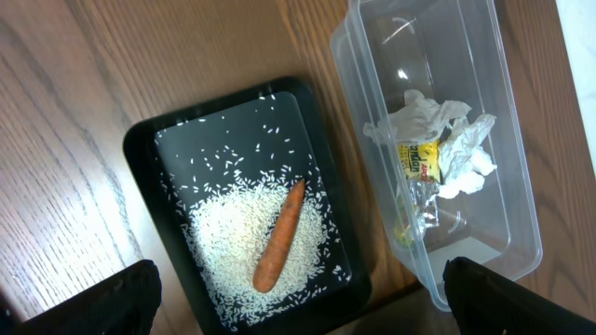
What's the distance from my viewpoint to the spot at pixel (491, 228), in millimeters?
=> Around 366 mm.
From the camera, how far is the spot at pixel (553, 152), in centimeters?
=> Around 42.9 cm.
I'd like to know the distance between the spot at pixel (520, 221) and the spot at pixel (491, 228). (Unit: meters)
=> Around 0.044 m.
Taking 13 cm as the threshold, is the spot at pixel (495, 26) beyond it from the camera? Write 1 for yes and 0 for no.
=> 1
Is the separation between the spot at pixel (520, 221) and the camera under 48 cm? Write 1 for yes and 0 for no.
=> 1
